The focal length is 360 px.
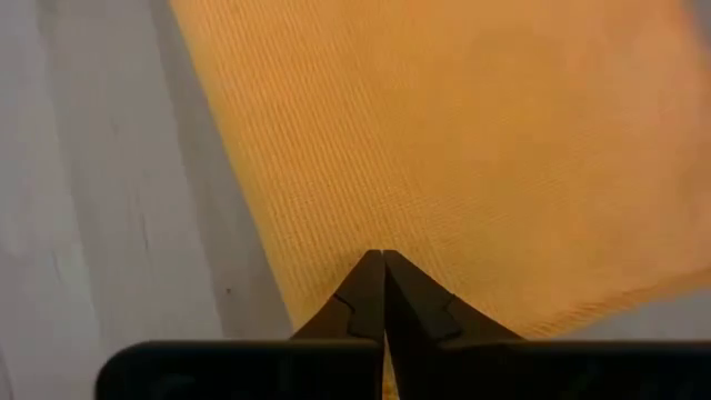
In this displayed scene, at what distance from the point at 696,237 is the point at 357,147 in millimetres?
112

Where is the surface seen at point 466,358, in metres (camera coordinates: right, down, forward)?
(0.015, 0.021, 0.049)

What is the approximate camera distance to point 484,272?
117 millimetres

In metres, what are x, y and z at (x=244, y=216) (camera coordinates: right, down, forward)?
(-0.038, 0.005, 0.125)

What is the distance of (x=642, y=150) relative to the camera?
11.6 centimetres

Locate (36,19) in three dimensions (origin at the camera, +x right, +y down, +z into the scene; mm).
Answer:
(-121, -69, 136)

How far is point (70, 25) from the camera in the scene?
135 millimetres

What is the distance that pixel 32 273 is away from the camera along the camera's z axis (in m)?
0.13

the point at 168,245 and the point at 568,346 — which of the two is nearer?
the point at 568,346

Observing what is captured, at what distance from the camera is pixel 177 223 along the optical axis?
127 millimetres

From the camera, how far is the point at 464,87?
121 mm

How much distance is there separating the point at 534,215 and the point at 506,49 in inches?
2.21

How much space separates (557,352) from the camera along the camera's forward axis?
0.04 meters

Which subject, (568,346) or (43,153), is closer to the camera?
(568,346)

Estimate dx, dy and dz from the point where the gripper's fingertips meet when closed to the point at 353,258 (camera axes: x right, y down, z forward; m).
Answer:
(-0.011, 0.000, 0.011)

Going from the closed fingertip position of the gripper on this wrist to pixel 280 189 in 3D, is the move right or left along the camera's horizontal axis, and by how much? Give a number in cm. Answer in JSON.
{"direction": "left", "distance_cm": 3.6}

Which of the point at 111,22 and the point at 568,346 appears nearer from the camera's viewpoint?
the point at 568,346

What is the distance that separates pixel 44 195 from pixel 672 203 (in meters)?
0.22

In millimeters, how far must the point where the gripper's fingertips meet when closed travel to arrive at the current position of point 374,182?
28

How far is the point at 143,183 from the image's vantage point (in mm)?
129

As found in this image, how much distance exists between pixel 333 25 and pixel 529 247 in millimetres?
101

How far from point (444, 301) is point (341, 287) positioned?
2.2 cm

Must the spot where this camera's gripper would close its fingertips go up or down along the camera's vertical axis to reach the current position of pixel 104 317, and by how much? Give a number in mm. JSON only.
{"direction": "down", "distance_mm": 23}

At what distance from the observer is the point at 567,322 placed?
11.4 centimetres

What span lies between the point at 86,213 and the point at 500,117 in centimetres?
15.0
